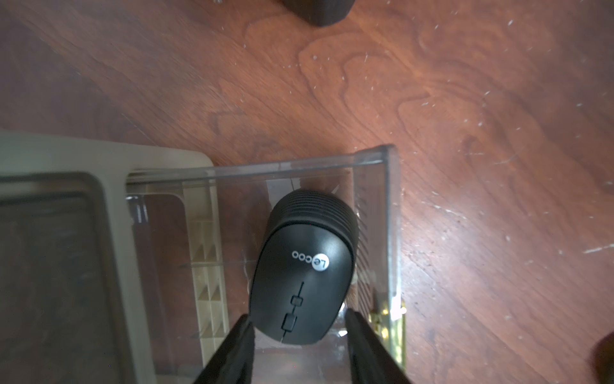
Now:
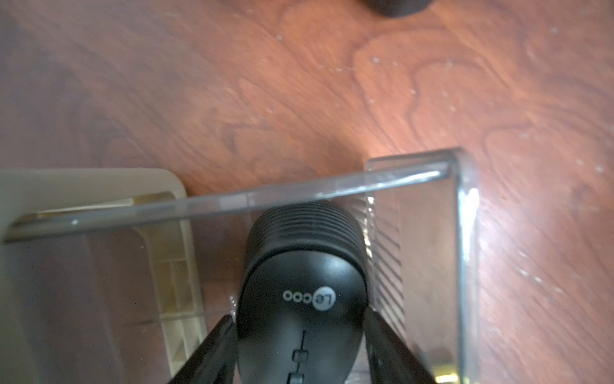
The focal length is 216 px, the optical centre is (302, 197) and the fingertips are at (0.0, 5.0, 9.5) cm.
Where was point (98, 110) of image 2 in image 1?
[115, 110]
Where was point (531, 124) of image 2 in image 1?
[428, 95]
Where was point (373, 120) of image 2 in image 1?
[317, 101]
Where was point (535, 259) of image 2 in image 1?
[443, 196]
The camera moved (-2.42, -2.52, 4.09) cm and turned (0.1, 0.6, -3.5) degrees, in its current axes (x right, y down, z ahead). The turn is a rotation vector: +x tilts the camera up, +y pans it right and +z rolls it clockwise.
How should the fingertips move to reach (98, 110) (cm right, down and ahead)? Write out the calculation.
Same point in image 1: (115, 110)
Lens distortion: small
Corrected for the turn = (115, 110) rotated by (-0.1, -0.6, 3.5) degrees = (117, 98)
Shift in x = 117 - 98 = 19 px
Pixels from centre = 117 - 302 = -185 px
Depth = (focal length × move right - pixels from centre × move ahead) / shift = (216 × (-2.42) - (-185) × 4.09) / 19 = (-522.72 - (-756.65)) / 19 = 233.93 / 19 = 12.3 cm
Right of the camera ≈ -11.7 cm
Down from the camera ≈ -4.7 cm
From the fingertips = (right, down, depth) - fingertips = (-11.7, -4.7, 12.3) - (0.0, 5.0, 9.5) = (-11.7, -9.7, 2.8) cm
If I closed now, would that point be between the fingertips? no
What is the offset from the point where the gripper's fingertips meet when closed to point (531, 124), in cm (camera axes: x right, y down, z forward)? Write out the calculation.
Same point in image 1: (428, 95)
Lens distortion: small
Corrected for the turn = (428, 95) rotated by (-0.1, -0.6, 3.5) degrees = (431, 104)
Shift in x = 431 - 531 = -100 px
Pixels from centre = 431 - 302 = 129 px
Depth = (focal length × move right - pixels from centre × move ahead) / shift = (216 × (-2.42) - 129 × 4.09) / (-100) = (-522.72 - 527.61) / (-100) = -1050.33 / (-100) = 10.5 cm
Right of the camera ≈ 11.2 cm
Down from the camera ≈ -3.4 cm
From the fingertips = (right, down, depth) - fingertips = (11.2, -3.4, 10.5) - (0.0, 5.0, 9.5) = (11.2, -8.4, 1.0) cm
If I closed now, would that point be between the fingertips? no
